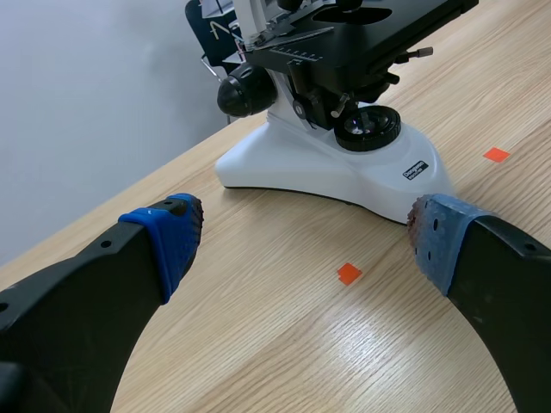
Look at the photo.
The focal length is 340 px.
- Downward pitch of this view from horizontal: 41 degrees
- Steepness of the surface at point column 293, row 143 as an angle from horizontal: 24 degrees
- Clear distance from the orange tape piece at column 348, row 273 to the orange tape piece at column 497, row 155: 0.197 m
